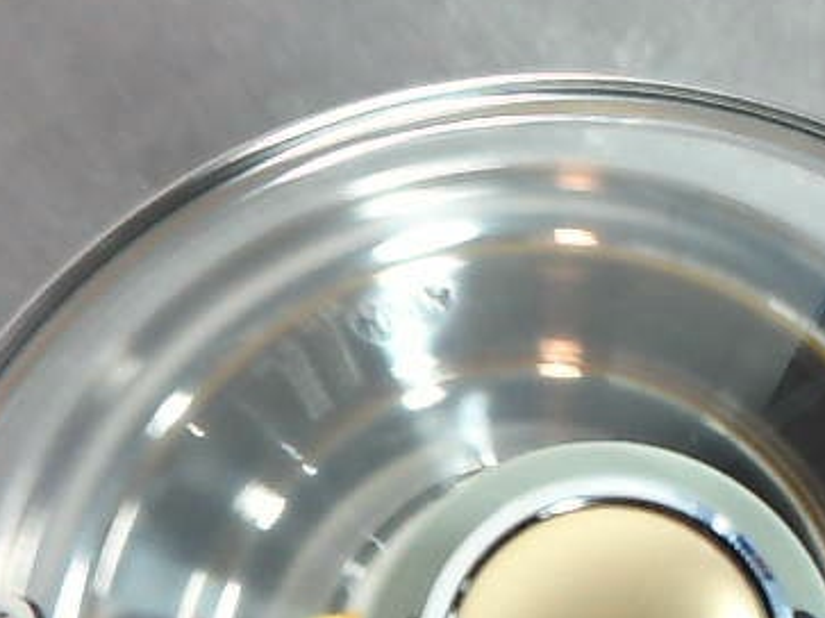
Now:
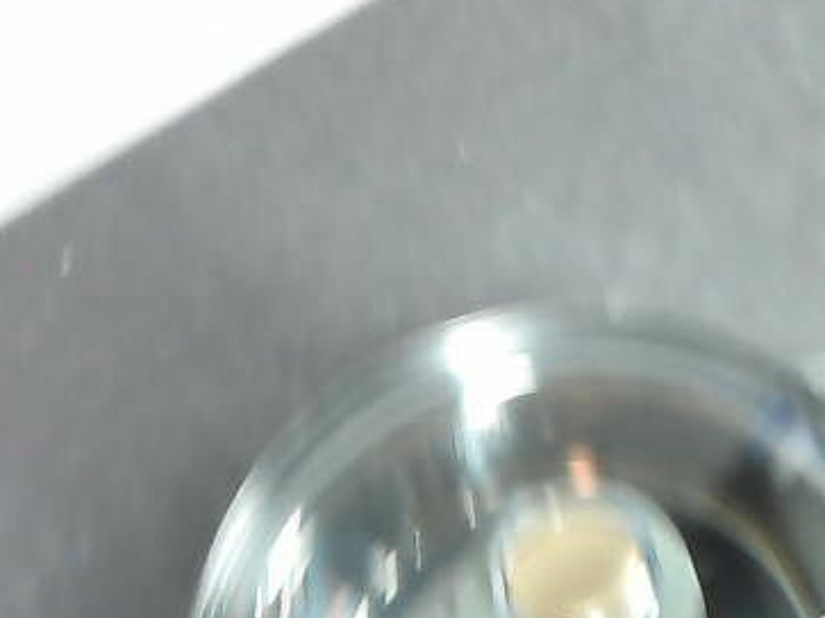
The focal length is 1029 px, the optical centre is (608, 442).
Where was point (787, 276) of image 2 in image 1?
[815, 103]
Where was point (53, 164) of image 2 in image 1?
out of view
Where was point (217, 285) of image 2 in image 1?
[66, 52]
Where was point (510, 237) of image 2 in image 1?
[462, 20]
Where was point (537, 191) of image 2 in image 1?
out of view
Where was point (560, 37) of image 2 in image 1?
out of view
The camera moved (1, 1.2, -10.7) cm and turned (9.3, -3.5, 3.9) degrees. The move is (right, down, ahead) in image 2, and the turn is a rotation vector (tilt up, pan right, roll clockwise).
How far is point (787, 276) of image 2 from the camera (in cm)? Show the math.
Match in image 1: (815, 103)
Lens distortion: small
Corrected for the turn = (815, 103) rotated by (-9.3, 3.5, -3.9) degrees = (854, 262)
Disparity in x = 854 − 787 = 67 px
Pixels from centre = 854 − 608 = 246 px
Depth = (focal length × move right − pixels from centre × move ahead) / disparity = (1029 × 1 − 246 × (-10.7)) / 67 = (1029 − (-2632.2)) / 67 = 3661.2 / 67 = 54.6 cm
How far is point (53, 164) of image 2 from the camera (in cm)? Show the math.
Match in image 1: out of view, so can't triangulate
Depth ≈ 57.5 cm
